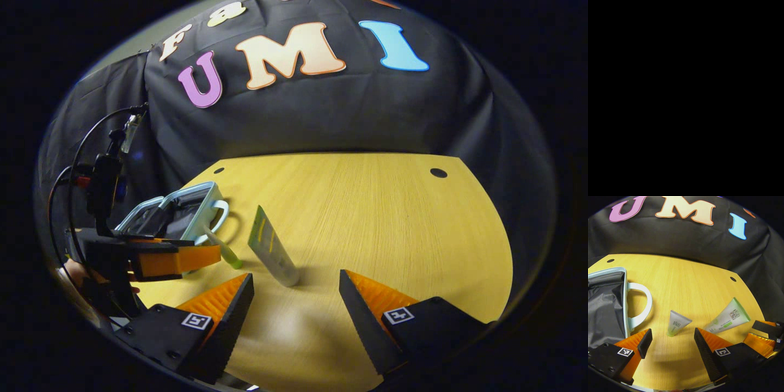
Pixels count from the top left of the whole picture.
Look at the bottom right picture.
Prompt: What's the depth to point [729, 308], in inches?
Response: ~6.0 inches

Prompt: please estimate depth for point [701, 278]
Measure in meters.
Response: ~0.434 meters

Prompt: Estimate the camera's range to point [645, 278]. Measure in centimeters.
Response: ~33.4 centimeters

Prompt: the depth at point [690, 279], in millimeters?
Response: ~400 millimeters

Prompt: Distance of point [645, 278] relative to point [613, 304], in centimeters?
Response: ~18.7 centimeters

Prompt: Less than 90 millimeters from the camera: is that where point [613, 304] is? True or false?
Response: false

